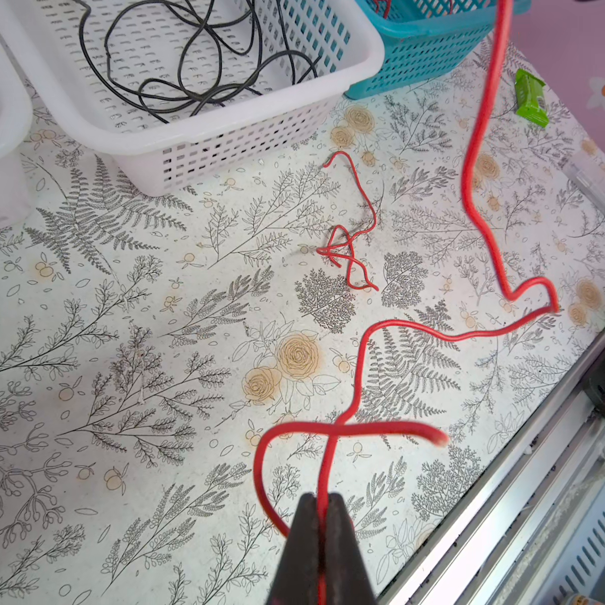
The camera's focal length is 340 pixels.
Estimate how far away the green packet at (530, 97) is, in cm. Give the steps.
Physical size ≈ 7.6 cm
Edges: (529, 72), (532, 122)
Apparent size = √((532 - 529)² + (122 - 72)²) = 50 px
Distance = focal length × physical size / apparent size = 340 × 7.6 / 50 = 51.7 cm
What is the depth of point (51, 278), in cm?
26.4
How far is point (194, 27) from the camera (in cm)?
37.2
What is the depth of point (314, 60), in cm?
34.0
